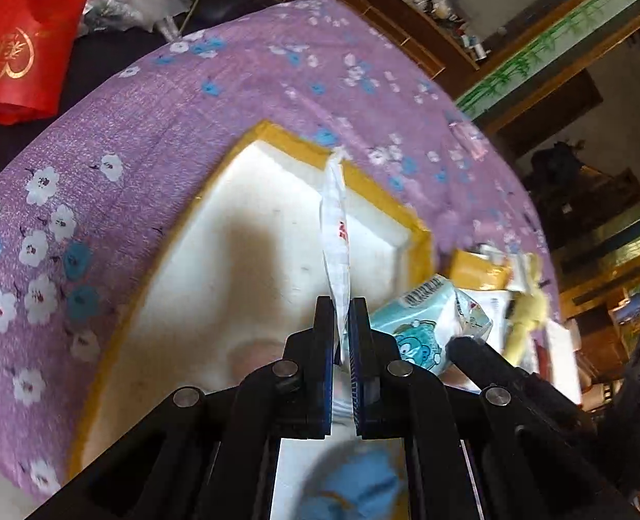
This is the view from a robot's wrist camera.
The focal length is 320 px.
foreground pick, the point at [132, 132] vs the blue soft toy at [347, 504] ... the blue soft toy at [347, 504]
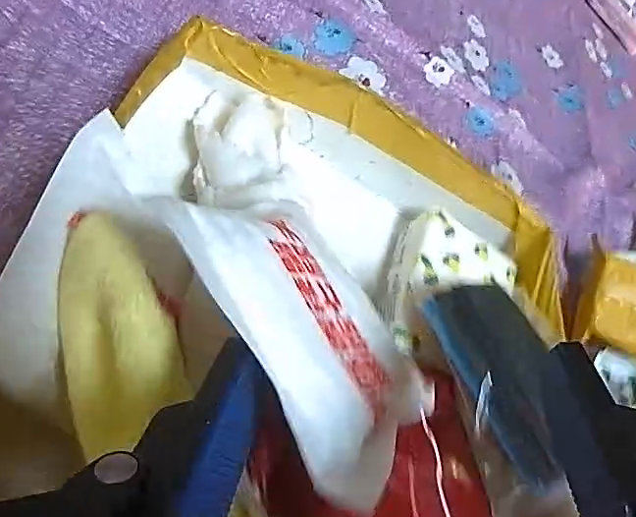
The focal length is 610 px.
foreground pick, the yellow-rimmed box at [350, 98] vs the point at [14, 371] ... the point at [14, 371]
